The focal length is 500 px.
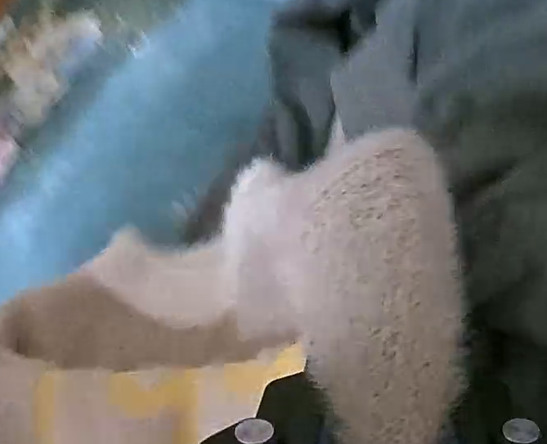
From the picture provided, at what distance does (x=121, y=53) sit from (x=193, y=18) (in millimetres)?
83

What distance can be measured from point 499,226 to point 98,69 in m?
0.434

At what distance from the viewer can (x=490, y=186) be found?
0.492 feet

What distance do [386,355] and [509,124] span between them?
0.326 feet

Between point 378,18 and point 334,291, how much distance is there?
160 millimetres

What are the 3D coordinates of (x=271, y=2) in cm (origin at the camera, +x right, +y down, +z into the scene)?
(-0.7, -18.2, 39.4)

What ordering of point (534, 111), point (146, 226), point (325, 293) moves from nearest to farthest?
point (325, 293), point (534, 111), point (146, 226)

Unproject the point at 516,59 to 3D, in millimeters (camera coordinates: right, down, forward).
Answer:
(81, -56, 150)

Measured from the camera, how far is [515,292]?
0.131 meters

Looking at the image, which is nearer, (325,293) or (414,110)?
(325,293)

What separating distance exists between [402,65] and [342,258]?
12.3 cm

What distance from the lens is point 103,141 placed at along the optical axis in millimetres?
398

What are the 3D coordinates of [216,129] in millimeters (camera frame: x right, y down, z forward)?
(-40, -62, 341)

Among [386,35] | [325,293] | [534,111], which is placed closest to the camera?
[325,293]

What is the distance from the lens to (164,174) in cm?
34.2

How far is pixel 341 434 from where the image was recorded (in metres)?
0.090

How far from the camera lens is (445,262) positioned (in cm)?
9.7

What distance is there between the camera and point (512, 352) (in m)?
0.132

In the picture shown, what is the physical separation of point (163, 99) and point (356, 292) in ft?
1.072

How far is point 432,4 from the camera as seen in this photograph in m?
0.185

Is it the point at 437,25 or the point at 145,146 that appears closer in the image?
the point at 437,25

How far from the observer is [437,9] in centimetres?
18.4
